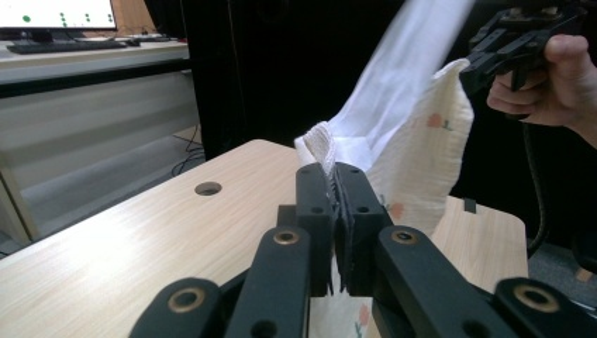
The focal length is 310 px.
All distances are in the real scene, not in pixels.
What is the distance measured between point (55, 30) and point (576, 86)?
6.043 ft

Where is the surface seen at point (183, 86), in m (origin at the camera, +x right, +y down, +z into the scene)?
(-0.671, -0.483, 1.779)

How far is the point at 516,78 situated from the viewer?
27.8 centimetres

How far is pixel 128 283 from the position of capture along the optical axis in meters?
0.38

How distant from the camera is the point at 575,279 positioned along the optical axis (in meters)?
1.27

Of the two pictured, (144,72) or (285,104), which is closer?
(144,72)

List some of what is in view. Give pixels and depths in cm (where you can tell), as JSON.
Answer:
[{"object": "cloth", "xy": [424, 157]}, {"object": "monitor", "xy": [57, 16], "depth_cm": 136.9}]

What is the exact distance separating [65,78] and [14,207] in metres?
0.63

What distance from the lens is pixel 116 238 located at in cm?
44.3

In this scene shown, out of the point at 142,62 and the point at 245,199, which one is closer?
the point at 245,199

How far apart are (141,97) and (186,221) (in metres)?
1.33

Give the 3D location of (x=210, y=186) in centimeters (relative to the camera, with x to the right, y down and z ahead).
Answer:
(-16.7, 3.3, 57.9)

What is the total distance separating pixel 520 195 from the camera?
3.816 feet

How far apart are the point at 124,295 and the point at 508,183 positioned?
1292mm

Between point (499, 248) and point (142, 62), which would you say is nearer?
point (499, 248)

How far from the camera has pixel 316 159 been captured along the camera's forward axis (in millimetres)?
115

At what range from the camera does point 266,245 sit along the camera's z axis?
6.8cm

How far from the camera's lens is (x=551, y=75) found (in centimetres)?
29.1
